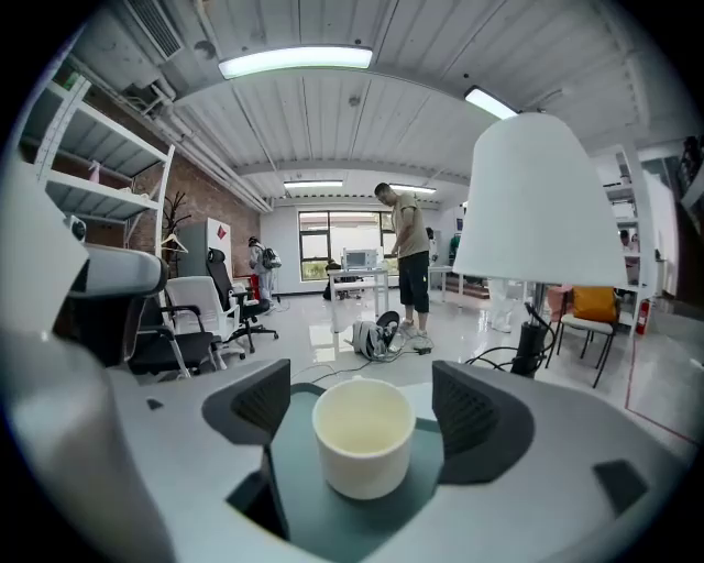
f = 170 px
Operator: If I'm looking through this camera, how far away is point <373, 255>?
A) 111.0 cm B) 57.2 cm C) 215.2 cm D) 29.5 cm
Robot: C
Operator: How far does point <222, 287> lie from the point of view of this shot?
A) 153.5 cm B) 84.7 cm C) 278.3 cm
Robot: A
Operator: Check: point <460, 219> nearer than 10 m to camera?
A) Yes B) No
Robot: A
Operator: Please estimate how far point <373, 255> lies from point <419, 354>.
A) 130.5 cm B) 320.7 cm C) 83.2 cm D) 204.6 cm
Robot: A
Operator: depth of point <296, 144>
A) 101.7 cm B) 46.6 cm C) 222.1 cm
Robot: C
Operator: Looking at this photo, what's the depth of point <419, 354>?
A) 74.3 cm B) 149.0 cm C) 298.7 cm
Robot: B
